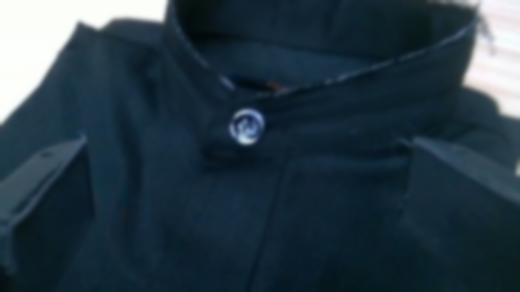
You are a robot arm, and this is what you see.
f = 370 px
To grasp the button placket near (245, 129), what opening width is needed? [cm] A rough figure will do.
1 centimeter
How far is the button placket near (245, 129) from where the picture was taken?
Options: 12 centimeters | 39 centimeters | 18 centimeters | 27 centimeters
12 centimeters
